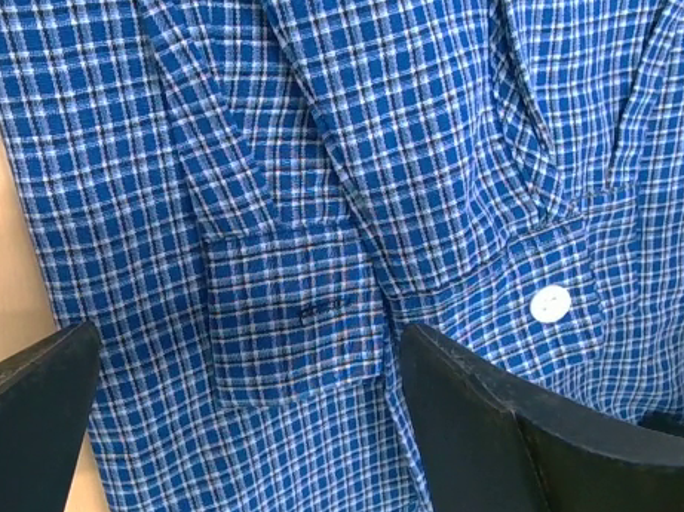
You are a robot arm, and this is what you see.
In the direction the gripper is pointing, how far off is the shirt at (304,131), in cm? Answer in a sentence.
In the pointing direction, the distance still to close between the jaws and the shirt at (304,131) is 5.1 cm.
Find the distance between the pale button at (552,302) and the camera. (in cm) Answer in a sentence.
The estimated depth of the pale button at (552,302) from the camera is 18.5 cm.
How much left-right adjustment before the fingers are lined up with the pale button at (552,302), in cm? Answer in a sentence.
Lining my fingers up with the pale button at (552,302) takes a sideways move of 9.6 cm to the right.
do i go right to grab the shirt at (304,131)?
yes
